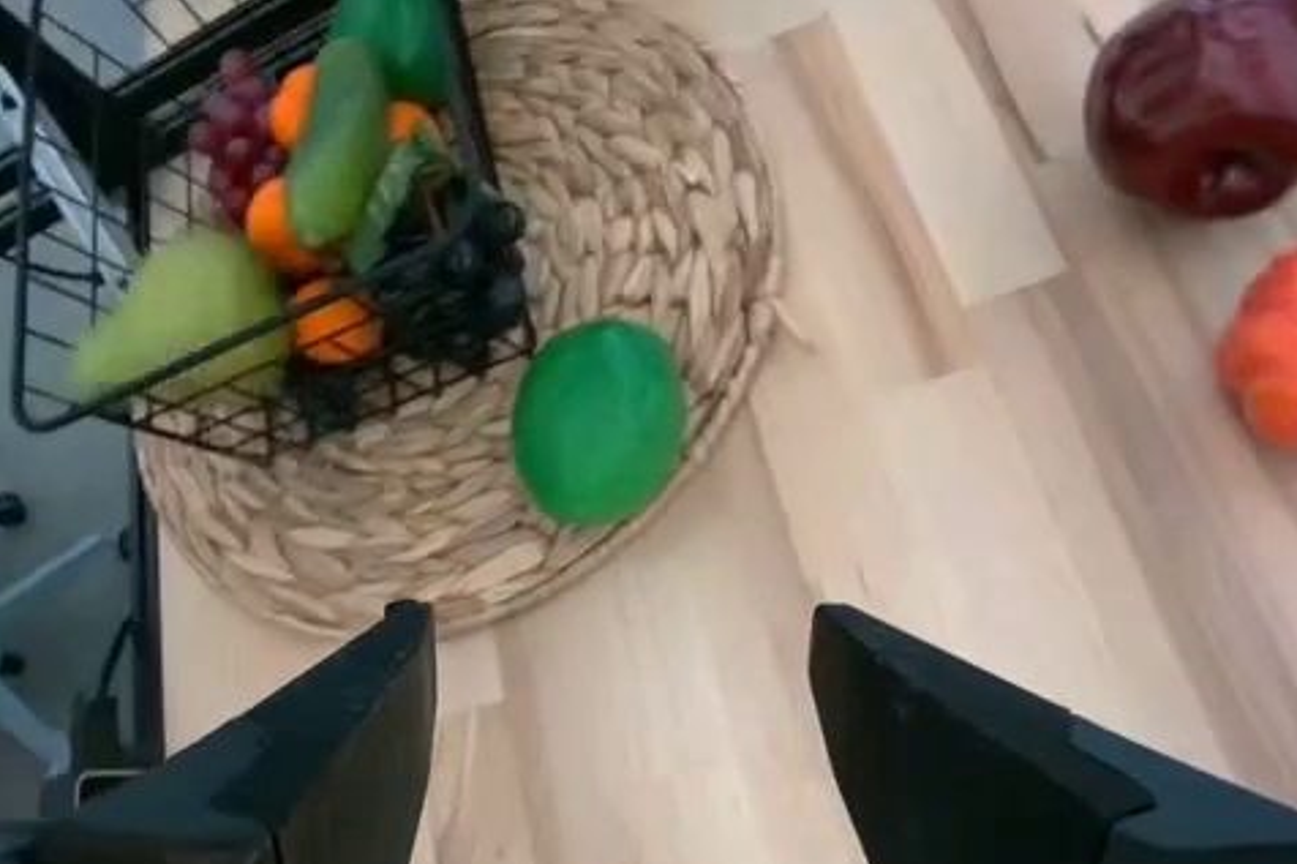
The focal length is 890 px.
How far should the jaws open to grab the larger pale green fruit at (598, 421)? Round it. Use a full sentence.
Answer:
For the larger pale green fruit at (598, 421), the width is 3 inches.
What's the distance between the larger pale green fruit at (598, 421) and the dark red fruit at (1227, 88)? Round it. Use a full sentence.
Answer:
As the crow flies, the larger pale green fruit at (598, 421) to the dark red fruit at (1227, 88) is 9 inches.
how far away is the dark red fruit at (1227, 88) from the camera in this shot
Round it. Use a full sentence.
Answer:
The image puts the dark red fruit at (1227, 88) at a depth of 11 inches.
